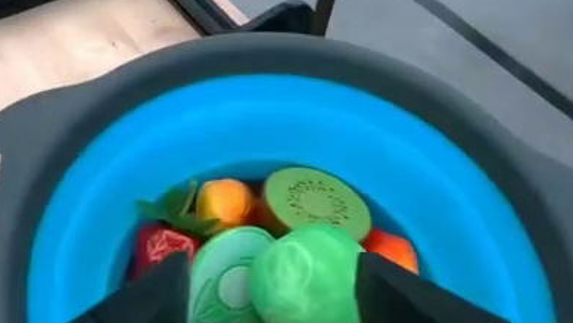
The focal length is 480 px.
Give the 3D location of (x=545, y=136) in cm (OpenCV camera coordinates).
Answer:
(80.7, -7.4, 161.2)

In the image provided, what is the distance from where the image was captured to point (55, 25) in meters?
0.376

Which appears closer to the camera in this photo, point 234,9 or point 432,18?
point 234,9

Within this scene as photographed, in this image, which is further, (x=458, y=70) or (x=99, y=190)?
(x=458, y=70)

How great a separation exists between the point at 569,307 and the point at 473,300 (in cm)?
3.6

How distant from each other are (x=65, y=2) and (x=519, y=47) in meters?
1.804

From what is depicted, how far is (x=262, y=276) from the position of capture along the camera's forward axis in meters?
0.182

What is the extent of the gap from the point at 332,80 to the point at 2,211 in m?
0.145

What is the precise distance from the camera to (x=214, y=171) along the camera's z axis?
0.223 metres

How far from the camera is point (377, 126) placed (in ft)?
0.730

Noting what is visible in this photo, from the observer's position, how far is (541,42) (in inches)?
74.58

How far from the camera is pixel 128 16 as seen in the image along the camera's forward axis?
1.293ft

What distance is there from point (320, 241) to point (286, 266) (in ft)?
0.055

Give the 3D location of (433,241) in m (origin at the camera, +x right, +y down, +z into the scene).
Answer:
(0.064, 0.035, 0.217)

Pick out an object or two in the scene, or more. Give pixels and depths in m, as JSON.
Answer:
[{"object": "bowl", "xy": [450, 202], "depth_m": 0.211}]

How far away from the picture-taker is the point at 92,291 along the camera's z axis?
17.7 centimetres

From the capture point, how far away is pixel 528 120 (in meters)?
1.645

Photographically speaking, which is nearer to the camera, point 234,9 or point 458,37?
point 234,9
